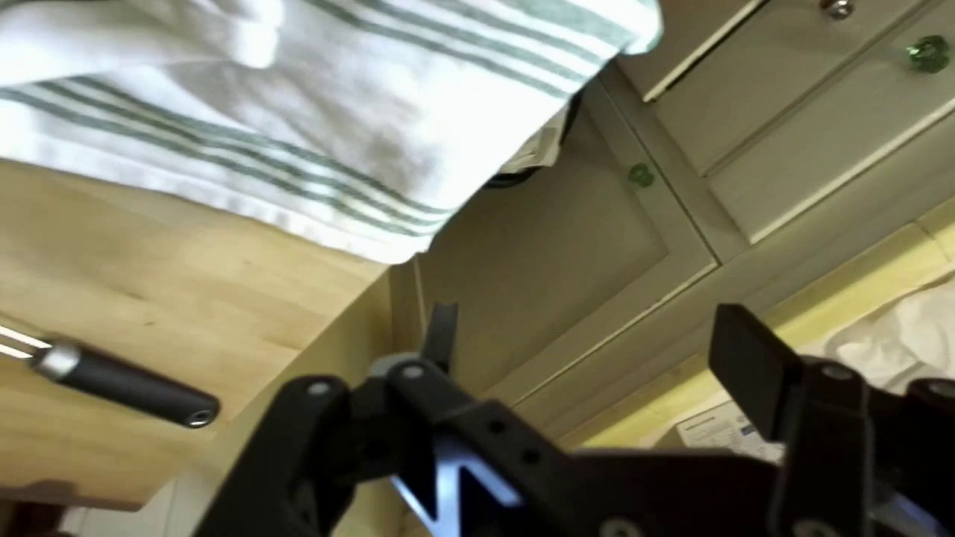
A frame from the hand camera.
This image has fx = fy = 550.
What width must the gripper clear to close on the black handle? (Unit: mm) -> About 33 mm.
